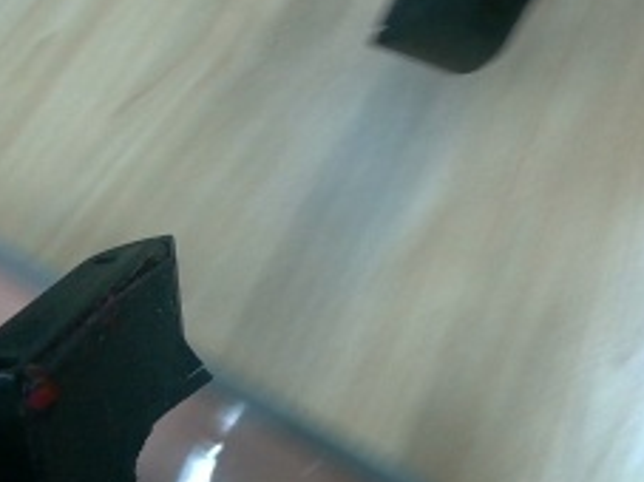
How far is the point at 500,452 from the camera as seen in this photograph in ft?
0.637

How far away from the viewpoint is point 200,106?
0.272 meters

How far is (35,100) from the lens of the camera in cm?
29.1

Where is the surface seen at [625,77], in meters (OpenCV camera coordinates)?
(0.123, -0.066, 0.237)

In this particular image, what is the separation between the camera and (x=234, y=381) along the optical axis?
0.222 meters

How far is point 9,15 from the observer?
316mm

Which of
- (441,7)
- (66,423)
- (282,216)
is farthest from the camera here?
(282,216)

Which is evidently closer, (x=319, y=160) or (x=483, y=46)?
(x=483, y=46)

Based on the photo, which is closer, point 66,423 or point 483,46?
point 66,423

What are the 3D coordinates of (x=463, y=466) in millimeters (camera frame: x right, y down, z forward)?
(46, 73, 195)

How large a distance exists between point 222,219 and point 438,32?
15.6cm

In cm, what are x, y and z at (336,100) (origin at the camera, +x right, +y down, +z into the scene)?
(0.7, -5.9, 25.9)

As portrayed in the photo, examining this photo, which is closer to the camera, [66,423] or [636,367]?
[66,423]

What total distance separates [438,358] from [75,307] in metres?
0.152

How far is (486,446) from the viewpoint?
0.642 feet

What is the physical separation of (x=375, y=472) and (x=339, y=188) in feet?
0.348

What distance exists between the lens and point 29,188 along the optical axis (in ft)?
0.894

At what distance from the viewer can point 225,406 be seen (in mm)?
216

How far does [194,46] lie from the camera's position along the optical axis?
286mm

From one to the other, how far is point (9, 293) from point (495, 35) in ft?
0.700

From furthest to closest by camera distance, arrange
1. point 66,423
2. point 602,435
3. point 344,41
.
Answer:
1. point 344,41
2. point 602,435
3. point 66,423

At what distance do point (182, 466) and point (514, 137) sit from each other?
171mm

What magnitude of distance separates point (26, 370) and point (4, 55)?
0.937 ft
